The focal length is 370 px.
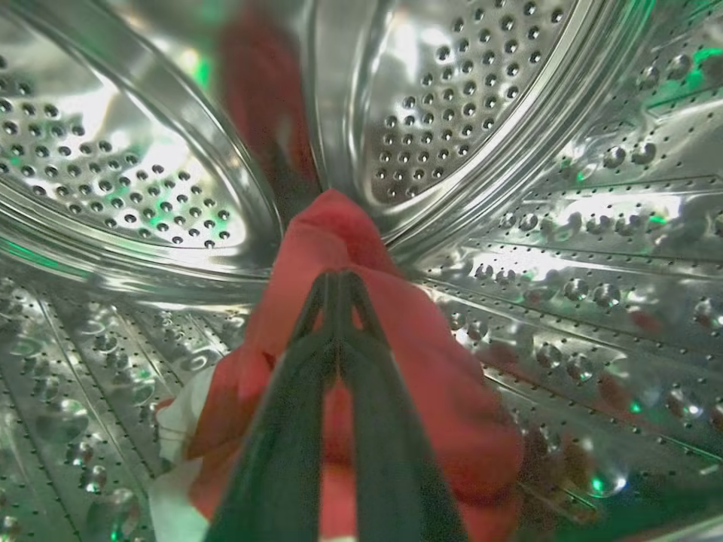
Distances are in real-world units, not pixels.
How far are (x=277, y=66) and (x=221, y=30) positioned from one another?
0.039 metres

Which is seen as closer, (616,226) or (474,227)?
(616,226)

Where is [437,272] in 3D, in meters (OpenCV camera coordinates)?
(0.068, 0.001, 0.338)

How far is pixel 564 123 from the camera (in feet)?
0.952

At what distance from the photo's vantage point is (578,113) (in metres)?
0.284

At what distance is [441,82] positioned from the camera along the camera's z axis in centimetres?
28.6

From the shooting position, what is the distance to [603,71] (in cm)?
26.8

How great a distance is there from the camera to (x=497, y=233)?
1.040 feet

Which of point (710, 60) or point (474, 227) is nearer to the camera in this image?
point (710, 60)

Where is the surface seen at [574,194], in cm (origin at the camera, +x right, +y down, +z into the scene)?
(16.0, -5.8, 28.3)

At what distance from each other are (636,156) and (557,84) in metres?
0.082

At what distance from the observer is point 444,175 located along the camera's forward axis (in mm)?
332

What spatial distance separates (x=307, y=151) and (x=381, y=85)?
0.242ft

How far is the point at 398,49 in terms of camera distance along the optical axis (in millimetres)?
260

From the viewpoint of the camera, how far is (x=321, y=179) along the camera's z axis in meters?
0.304

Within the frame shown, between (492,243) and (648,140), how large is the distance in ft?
0.407
